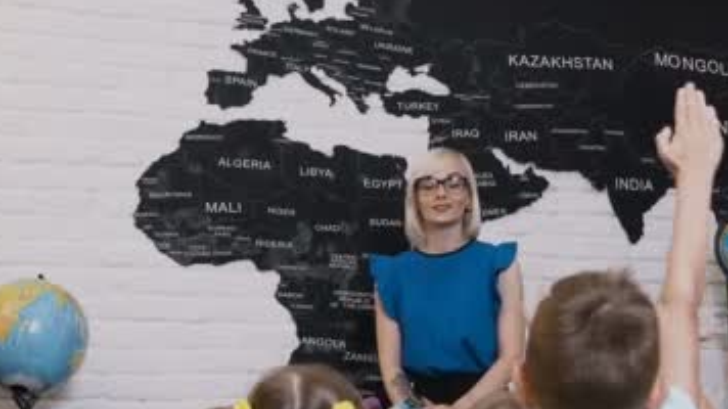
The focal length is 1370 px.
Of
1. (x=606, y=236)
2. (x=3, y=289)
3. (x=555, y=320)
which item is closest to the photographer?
(x=555, y=320)

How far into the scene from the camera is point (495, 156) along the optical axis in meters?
4.56

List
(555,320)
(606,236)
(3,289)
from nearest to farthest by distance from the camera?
(555,320) < (3,289) < (606,236)

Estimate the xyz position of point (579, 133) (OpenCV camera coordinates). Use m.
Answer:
(0.74, -0.24, 4.69)

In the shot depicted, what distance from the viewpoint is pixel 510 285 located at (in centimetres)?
399

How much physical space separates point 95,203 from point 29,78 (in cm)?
42

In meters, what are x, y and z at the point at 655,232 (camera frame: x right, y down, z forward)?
(1.02, 0.10, 4.76)

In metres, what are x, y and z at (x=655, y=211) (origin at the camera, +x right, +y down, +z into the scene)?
(1.02, 0.03, 4.76)

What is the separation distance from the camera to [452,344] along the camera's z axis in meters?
3.93

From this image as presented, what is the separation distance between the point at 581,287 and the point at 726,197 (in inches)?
139

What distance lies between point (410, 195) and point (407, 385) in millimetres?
584

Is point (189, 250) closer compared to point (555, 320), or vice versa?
point (555, 320)

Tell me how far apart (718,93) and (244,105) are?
178cm

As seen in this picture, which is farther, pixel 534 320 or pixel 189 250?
pixel 189 250

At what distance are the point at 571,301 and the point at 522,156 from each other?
3132mm

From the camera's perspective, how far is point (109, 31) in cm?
420

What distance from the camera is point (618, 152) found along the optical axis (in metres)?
4.73

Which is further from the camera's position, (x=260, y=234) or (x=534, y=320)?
(x=260, y=234)

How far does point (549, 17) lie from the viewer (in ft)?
15.5

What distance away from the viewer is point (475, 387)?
3841mm

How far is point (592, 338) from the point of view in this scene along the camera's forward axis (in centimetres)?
148

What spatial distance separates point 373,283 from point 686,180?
9.06ft

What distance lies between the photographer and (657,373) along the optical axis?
4.93 feet
